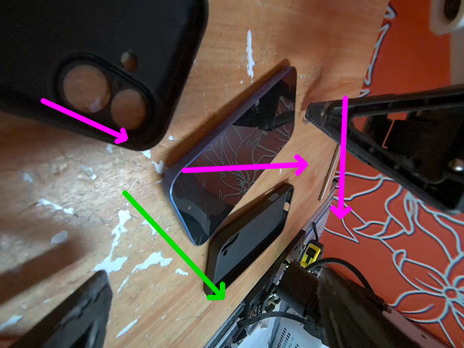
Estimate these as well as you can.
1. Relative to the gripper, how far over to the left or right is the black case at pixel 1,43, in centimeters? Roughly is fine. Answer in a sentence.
Relative to the jaws, the side-to-side position of the black case at pixel 1,43 is 6 centimeters to the left.
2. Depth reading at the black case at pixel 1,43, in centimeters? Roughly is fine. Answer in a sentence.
The depth of the black case at pixel 1,43 is 6 centimeters.
